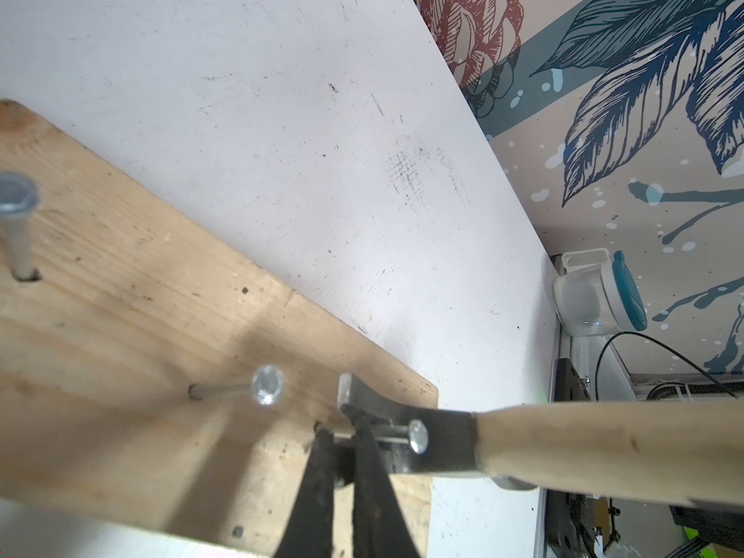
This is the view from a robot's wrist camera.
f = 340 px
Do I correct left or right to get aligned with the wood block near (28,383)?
The lateral correction needed for the wood block near (28,383) is to the left.
